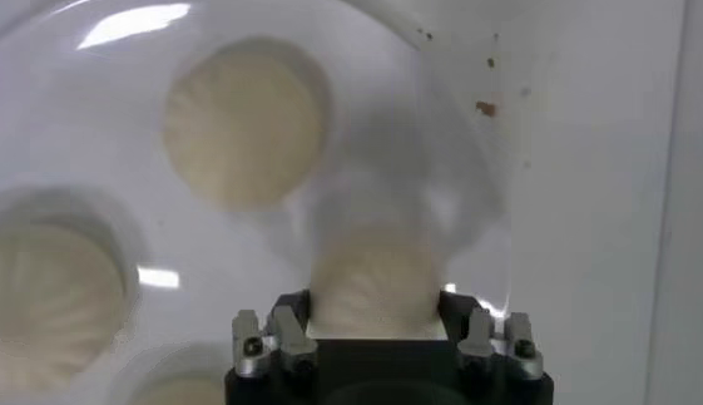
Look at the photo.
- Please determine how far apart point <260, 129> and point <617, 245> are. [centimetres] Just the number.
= 26.1
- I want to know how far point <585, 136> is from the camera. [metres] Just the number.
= 0.281
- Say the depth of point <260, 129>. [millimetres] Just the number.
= 228
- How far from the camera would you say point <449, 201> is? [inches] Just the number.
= 10.0
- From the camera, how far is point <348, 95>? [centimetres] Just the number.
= 23.8
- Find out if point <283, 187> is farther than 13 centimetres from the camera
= yes
